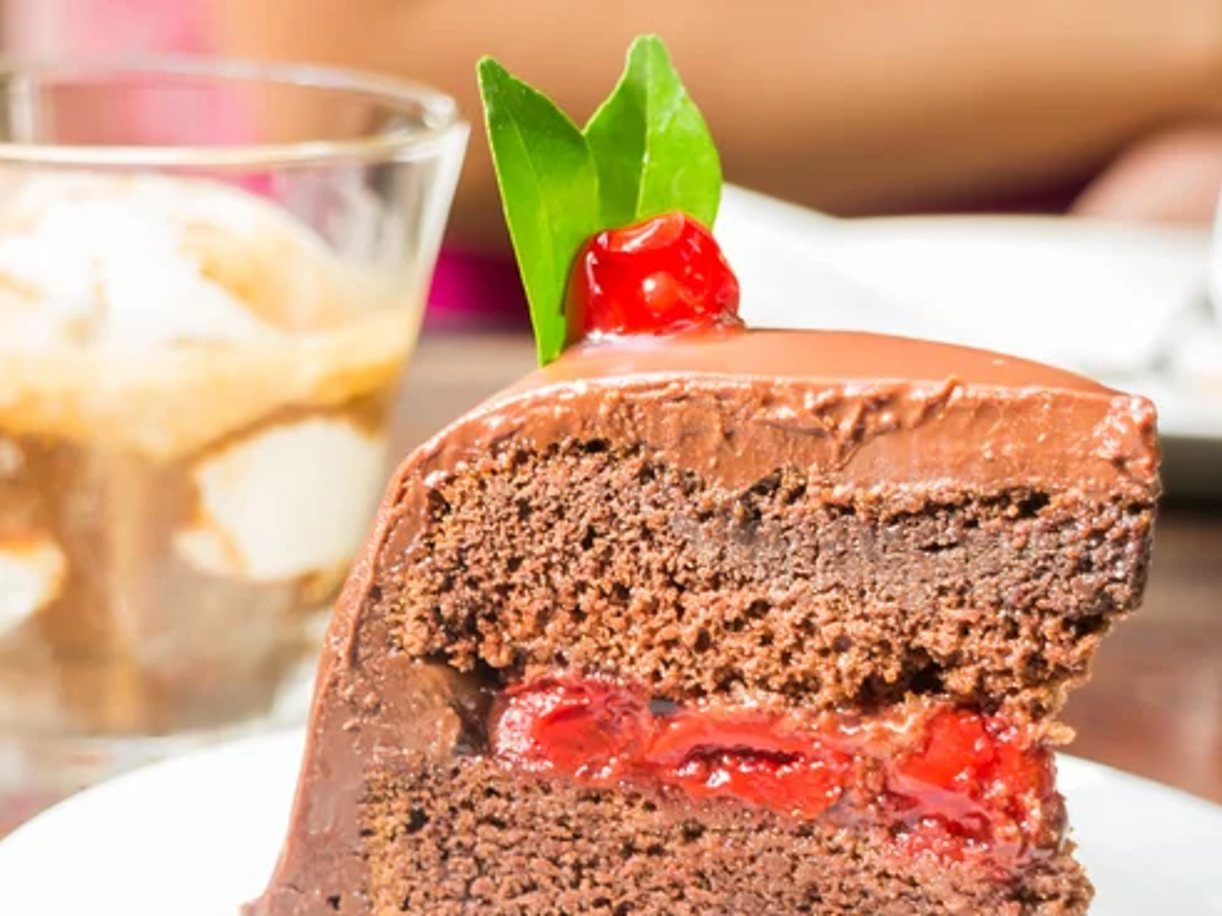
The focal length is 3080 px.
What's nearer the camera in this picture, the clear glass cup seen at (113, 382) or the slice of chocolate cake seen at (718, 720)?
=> The slice of chocolate cake.
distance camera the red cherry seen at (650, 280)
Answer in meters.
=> Approximately 0.324 meters.
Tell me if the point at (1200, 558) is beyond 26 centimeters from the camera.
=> Yes.
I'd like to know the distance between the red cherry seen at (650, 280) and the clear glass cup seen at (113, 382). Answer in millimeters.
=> Approximately 99 millimeters.
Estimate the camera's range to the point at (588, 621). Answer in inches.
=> Approximately 12.6 inches.
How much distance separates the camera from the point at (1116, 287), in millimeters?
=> Approximately 556 millimeters.
